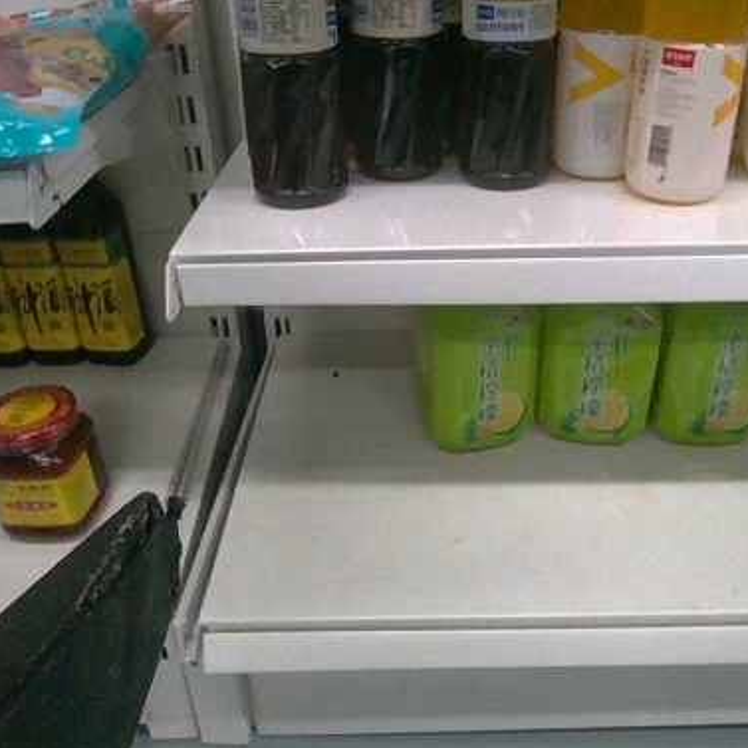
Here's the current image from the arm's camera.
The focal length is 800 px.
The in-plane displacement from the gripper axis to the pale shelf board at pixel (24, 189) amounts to 22.4cm to the left and 9.1cm down.
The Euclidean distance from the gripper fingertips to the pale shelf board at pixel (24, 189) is 42.2cm.
